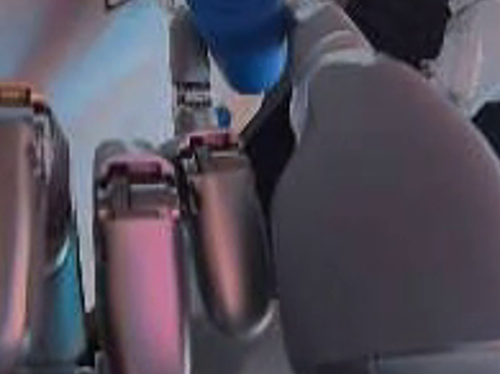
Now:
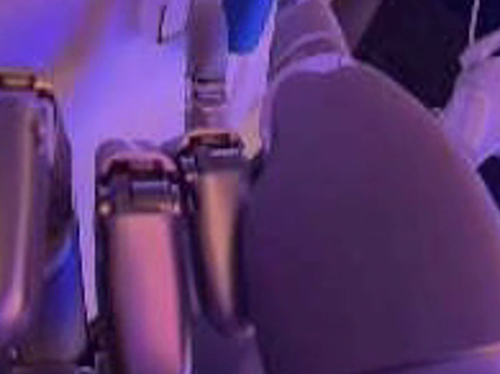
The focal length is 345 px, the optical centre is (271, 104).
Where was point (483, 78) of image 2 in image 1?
[473, 21]
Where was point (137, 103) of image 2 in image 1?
[98, 76]
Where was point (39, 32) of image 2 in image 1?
out of view
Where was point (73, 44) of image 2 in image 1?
[15, 21]
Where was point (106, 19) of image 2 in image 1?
out of view
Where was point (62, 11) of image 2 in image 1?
out of view
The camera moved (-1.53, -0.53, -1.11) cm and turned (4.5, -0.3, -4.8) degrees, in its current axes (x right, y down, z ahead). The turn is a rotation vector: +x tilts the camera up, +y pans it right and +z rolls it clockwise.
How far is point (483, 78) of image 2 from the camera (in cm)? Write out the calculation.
Match in image 1: (473, 21)
Lens distortion: too large to triangulate
Estimated depth ≈ 32.5 cm
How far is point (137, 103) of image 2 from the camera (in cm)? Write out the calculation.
Match in image 1: (98, 76)
Lens distortion: too large to triangulate
Estimated depth ≈ 17.2 cm
